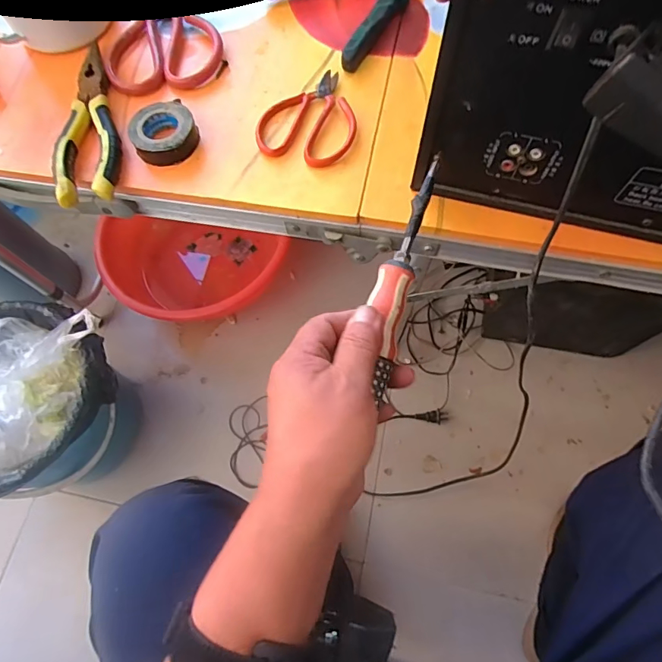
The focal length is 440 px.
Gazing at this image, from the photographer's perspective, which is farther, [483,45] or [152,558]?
[152,558]

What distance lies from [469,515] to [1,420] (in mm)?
724

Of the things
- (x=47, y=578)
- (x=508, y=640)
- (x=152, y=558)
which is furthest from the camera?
(x=47, y=578)

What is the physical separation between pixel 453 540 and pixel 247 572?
63.2 cm

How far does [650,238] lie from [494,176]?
0.412 feet

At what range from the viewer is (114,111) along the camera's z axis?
39.3cm

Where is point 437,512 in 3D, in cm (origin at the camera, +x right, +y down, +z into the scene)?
(18.5, 31.4, 76.7)

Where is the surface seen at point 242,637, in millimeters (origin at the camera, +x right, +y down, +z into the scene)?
(-42, 147, 213)

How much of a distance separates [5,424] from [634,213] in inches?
28.90

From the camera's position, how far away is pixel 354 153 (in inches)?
14.52

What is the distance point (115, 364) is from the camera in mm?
859

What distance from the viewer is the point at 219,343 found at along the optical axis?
88.8 cm

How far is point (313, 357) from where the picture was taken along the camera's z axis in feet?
0.881

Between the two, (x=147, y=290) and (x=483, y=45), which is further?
(x=147, y=290)

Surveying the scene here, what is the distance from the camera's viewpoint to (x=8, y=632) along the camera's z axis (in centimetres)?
77.7

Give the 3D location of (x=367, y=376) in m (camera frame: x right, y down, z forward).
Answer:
(0.021, 0.026, 0.253)

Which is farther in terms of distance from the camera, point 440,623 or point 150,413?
point 150,413

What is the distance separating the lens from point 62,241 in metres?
0.927

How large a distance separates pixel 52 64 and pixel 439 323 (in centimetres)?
70.4

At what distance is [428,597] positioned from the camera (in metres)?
0.720

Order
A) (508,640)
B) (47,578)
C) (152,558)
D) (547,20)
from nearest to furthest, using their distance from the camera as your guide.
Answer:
(547,20), (152,558), (508,640), (47,578)

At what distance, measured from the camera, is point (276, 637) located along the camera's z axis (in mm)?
217

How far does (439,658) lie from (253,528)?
0.645 m
